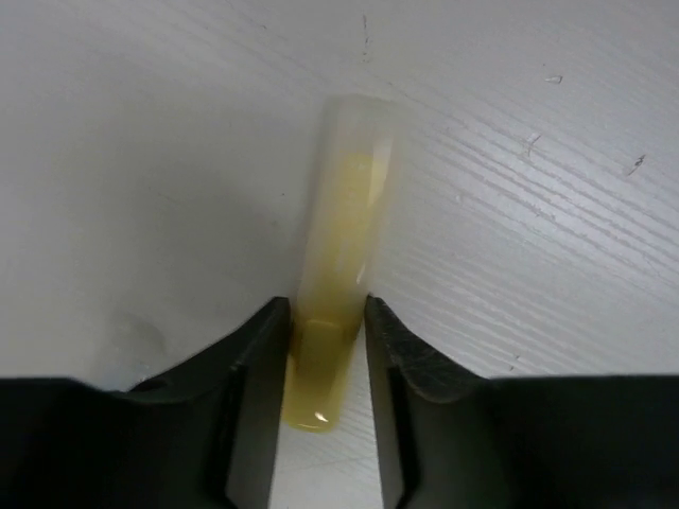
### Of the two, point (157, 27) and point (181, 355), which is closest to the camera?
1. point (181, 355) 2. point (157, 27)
2

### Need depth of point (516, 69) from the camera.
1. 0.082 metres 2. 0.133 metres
2

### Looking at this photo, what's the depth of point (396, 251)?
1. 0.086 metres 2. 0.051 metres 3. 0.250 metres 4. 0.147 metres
4

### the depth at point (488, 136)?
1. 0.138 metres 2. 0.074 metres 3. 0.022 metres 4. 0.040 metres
1

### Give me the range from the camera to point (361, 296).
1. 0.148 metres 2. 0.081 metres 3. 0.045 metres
1

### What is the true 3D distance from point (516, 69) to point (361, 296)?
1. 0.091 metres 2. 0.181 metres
1

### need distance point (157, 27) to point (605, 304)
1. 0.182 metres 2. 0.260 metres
1

